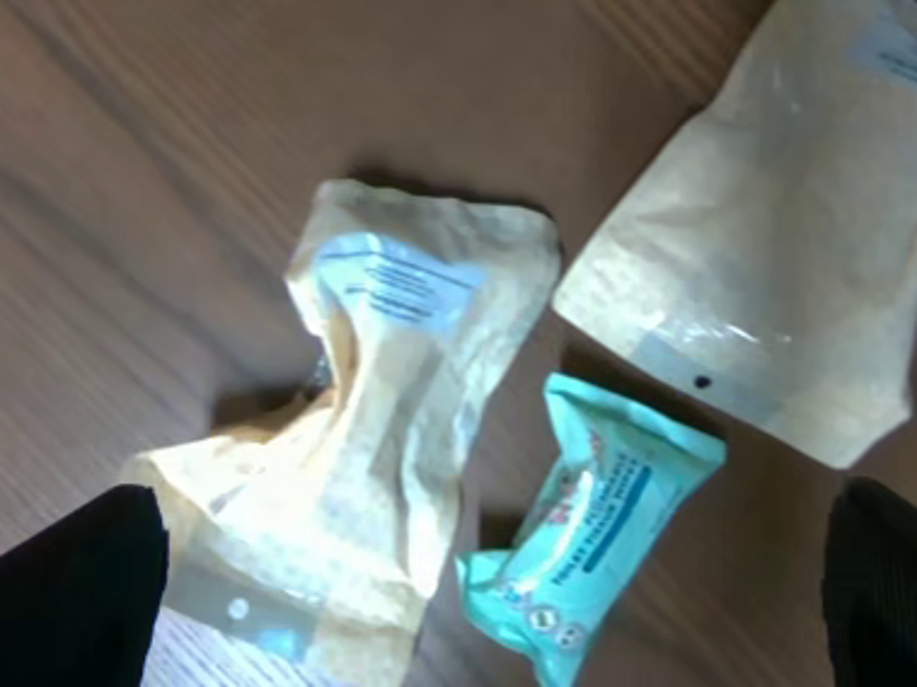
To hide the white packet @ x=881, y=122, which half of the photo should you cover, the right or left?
right

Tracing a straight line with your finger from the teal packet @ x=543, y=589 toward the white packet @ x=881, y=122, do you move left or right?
right

